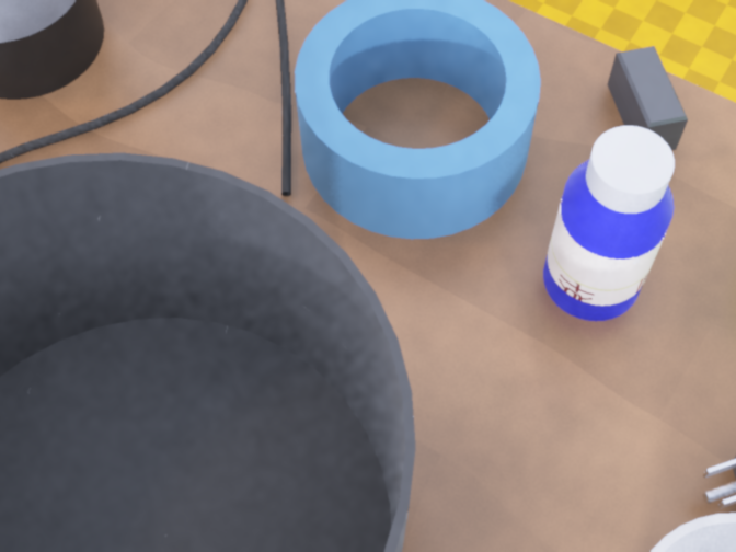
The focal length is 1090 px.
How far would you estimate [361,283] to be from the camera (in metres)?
0.342

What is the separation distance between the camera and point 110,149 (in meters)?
0.508

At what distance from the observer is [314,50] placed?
1.552 feet

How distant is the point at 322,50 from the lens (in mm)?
473

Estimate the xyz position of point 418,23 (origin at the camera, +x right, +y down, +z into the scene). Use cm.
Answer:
(2.3, -11.4, 49.3)

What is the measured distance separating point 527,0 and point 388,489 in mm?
1402

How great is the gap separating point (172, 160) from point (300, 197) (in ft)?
0.438

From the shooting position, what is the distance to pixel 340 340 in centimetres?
39.9

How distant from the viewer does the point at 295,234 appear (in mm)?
363

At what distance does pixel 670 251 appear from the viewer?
478 millimetres

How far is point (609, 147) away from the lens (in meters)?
0.396

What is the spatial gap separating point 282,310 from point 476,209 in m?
0.104

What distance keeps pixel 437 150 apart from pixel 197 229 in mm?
109

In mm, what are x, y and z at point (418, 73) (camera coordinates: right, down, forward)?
(24, -97, 524)

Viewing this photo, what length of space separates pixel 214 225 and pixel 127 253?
46 millimetres

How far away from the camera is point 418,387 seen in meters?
0.449

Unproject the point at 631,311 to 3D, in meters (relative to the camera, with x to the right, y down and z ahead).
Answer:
(0.113, 0.015, 0.464)
